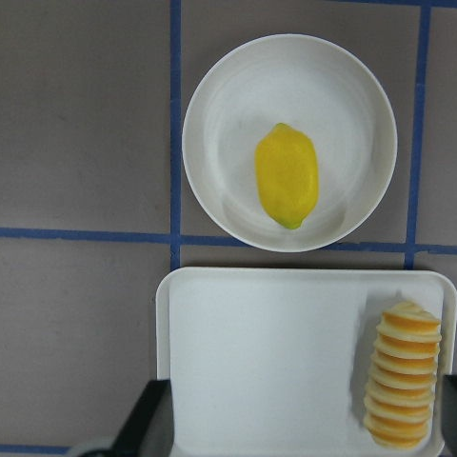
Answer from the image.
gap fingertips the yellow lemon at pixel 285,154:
25.1 centimetres
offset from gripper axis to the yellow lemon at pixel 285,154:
0.1 centimetres left, then 9.6 centimetres up
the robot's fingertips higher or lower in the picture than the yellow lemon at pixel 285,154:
lower
